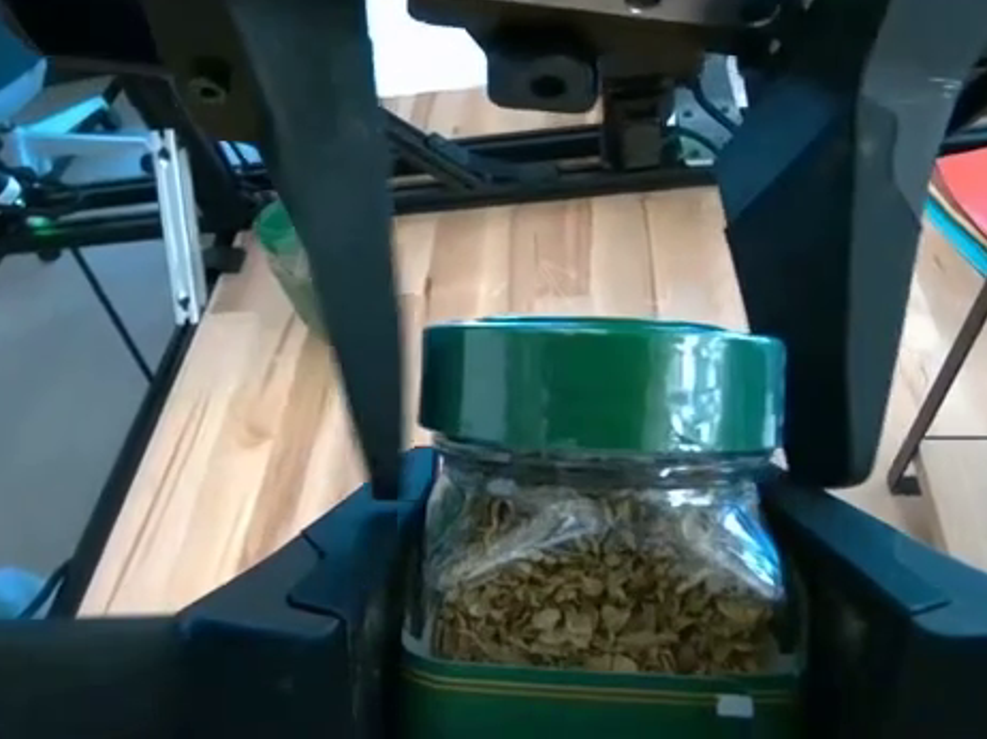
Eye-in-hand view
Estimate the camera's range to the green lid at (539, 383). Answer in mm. roughly 71 mm
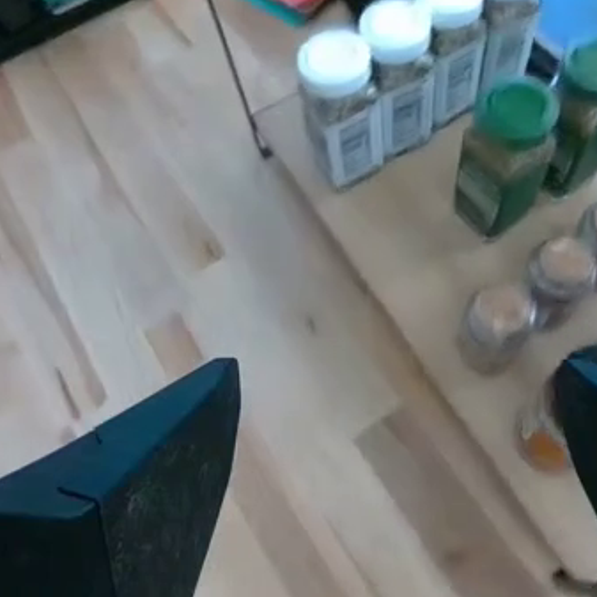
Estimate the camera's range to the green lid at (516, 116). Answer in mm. roughly 315 mm
